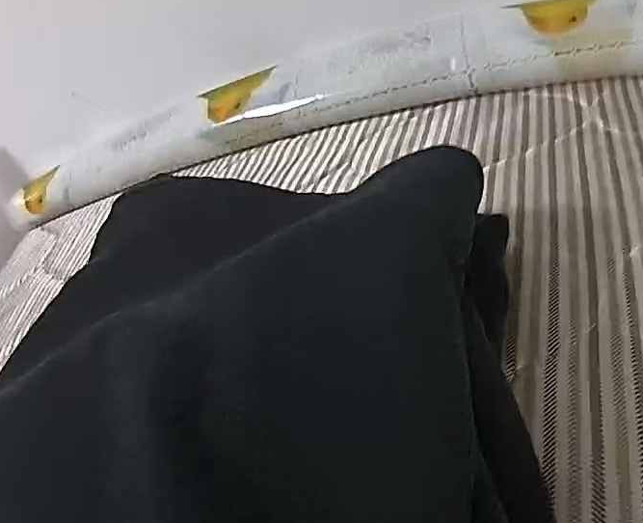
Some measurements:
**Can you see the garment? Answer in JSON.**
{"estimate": true}

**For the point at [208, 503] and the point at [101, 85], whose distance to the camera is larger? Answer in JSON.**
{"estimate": "point at [101, 85]"}

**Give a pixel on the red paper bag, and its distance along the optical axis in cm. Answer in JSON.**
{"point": null, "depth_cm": null}

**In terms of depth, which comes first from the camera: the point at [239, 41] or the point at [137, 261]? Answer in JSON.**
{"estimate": "point at [137, 261]"}

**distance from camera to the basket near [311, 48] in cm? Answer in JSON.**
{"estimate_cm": null}

